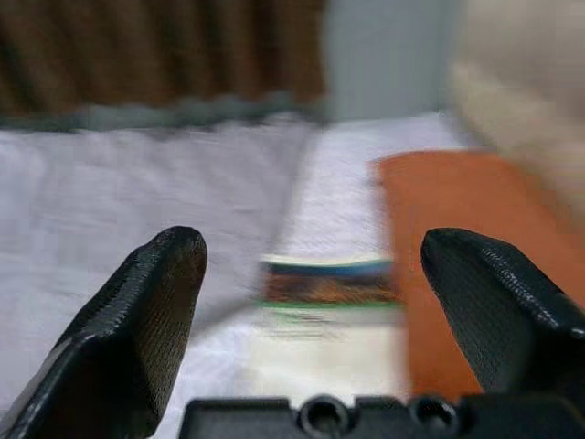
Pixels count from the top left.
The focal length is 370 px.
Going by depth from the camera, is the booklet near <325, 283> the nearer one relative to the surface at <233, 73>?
Yes.

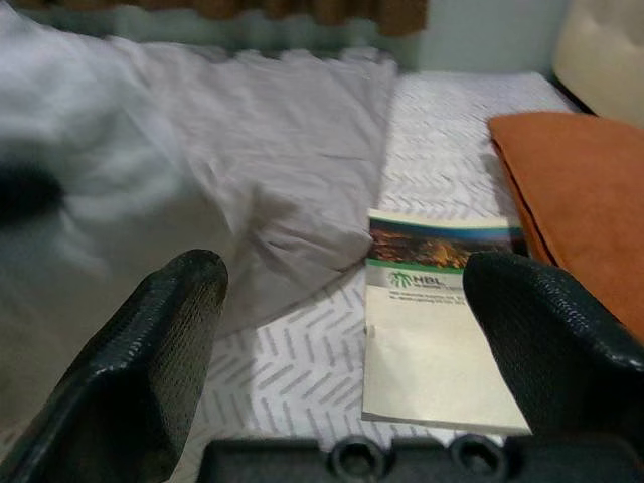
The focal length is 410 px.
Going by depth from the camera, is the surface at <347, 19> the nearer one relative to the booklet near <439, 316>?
No.

